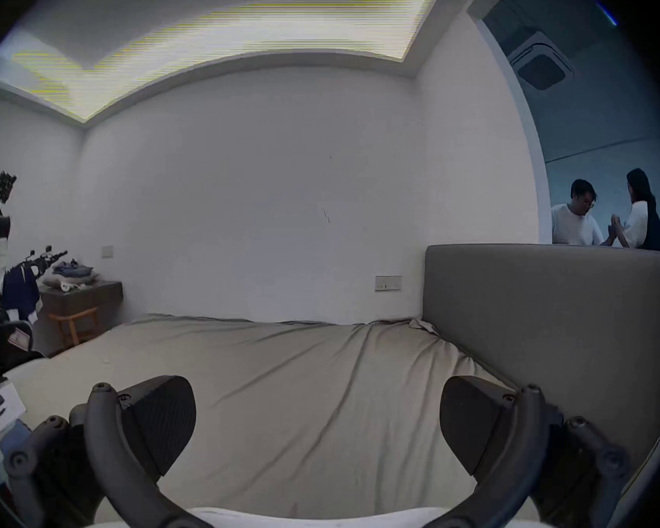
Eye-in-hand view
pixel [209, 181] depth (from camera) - 4.0 feet
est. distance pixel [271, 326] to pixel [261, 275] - 1.0 feet
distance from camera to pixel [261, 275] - 4.3 feet
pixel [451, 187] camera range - 3.7 feet
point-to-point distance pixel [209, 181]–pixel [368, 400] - 4.8 feet
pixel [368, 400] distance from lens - 1.9 feet
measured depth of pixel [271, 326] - 4.0 feet
